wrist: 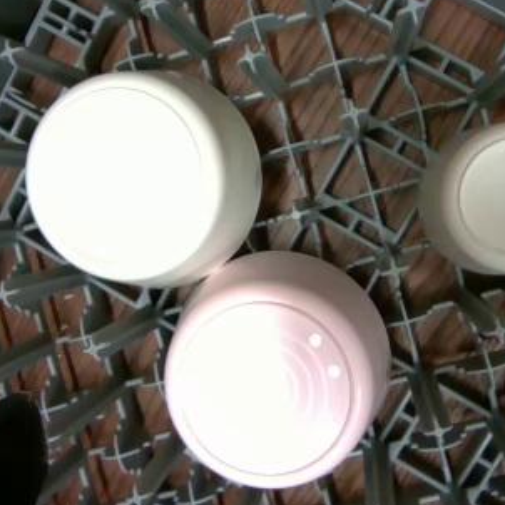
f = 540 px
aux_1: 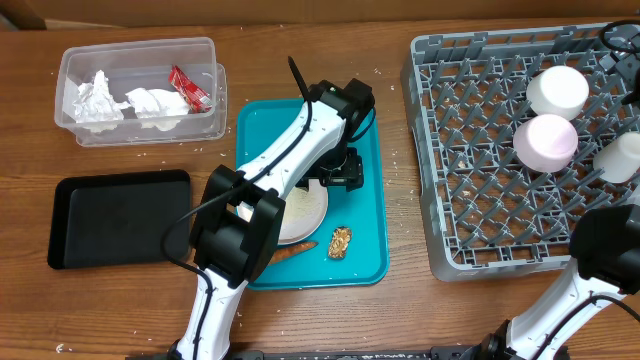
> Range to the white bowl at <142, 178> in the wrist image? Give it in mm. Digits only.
250
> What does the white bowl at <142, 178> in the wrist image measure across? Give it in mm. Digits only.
113
